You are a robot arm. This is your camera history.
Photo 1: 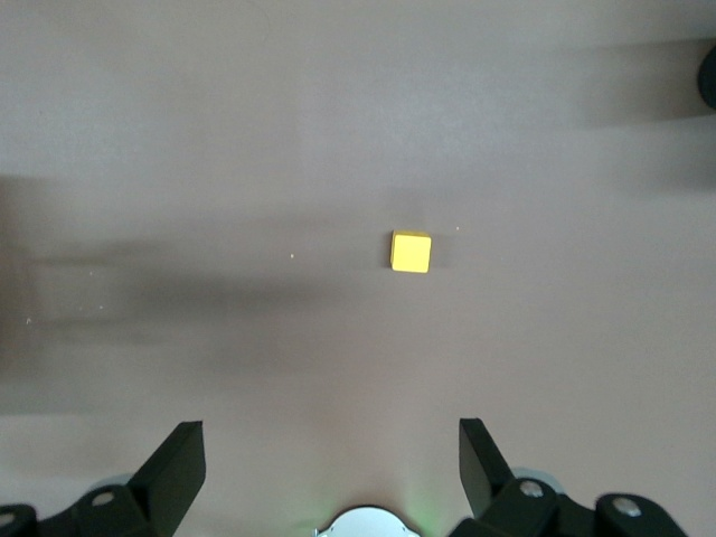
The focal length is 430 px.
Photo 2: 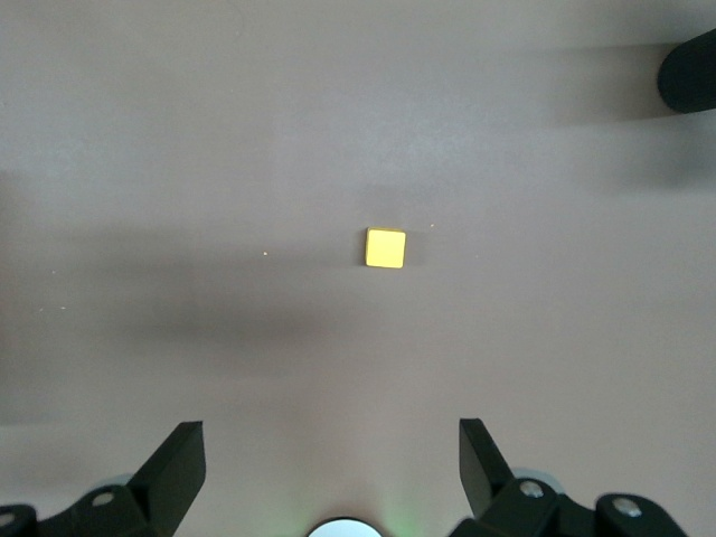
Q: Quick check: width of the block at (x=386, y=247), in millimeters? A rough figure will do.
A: about 55 mm
